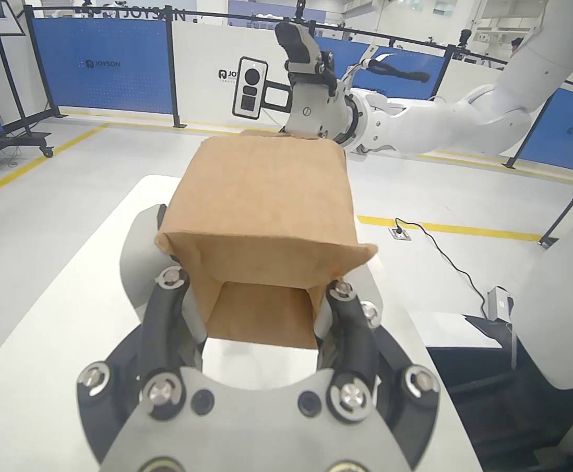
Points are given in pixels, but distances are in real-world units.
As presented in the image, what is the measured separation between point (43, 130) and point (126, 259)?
3.48 m

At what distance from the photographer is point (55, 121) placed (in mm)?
2468

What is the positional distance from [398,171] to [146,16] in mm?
3038

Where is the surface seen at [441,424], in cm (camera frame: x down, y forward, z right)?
(23.8, 32.6, 19.6)

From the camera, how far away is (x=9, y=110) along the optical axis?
6.466 ft

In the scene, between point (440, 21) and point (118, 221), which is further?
point (440, 21)

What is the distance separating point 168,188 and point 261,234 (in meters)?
0.63

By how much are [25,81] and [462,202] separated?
4.55 m

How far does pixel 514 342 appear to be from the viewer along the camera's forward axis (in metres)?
0.61

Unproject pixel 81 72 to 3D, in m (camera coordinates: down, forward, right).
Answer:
(-1.829, 2.357, -2.265)

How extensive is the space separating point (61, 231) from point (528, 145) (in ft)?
16.29

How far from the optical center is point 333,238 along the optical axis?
0.292 ft

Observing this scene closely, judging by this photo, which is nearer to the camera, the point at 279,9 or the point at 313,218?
the point at 313,218

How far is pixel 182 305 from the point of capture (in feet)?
0.28

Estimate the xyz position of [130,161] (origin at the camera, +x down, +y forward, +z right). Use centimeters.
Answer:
(-64.1, 196.6, -133.8)

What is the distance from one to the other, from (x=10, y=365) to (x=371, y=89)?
3348 millimetres

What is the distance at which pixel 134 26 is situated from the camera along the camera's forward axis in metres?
2.16

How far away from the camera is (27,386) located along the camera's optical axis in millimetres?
238

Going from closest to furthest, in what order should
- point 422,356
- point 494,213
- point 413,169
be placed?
point 422,356 → point 494,213 → point 413,169

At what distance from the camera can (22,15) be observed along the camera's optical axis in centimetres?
188.8

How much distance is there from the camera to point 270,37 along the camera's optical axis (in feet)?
7.74

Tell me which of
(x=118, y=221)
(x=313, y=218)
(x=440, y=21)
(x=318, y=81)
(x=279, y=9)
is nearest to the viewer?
(x=313, y=218)

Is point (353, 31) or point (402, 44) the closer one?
point (353, 31)
